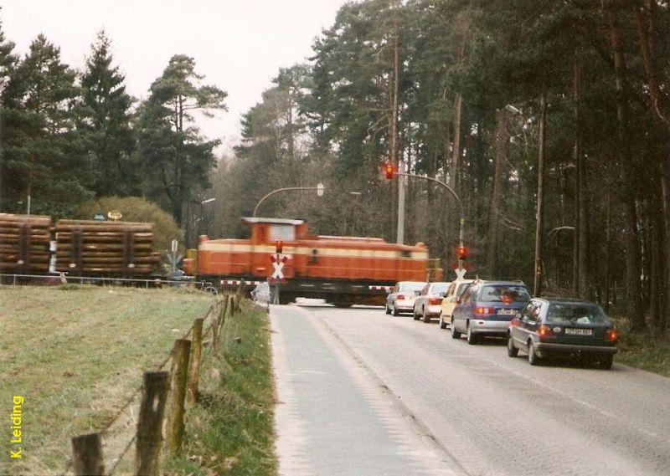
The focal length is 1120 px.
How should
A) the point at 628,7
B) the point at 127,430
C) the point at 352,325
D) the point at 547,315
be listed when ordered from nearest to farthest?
the point at 127,430 → the point at 547,315 → the point at 628,7 → the point at 352,325

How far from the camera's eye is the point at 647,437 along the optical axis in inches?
519

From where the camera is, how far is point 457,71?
34.5 metres

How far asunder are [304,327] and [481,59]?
9331 mm

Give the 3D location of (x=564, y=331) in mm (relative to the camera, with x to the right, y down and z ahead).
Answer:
(4577, 1875, 22359)

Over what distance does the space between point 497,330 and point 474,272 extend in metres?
45.4

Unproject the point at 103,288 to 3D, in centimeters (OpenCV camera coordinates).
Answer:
(-936, 203, 4522)

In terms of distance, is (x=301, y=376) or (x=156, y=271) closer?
(x=301, y=376)

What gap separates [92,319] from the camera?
95.6 feet

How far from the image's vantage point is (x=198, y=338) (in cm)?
1229

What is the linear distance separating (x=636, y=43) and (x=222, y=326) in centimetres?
1707

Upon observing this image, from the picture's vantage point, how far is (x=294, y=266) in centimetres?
5109

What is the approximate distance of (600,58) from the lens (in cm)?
3459

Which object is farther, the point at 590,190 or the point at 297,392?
the point at 590,190

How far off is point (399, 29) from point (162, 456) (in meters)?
65.4

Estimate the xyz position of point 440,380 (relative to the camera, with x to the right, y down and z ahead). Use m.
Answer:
(1.83, 2.46, 19.34)

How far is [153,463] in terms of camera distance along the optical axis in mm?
6684

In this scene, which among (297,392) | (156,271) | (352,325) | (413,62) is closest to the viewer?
(297,392)

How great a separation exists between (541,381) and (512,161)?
168ft

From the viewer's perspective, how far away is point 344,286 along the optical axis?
51.6 meters

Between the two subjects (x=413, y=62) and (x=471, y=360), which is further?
(x=413, y=62)

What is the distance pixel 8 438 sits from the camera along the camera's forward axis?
10.9 metres

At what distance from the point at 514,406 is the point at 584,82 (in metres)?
22.5
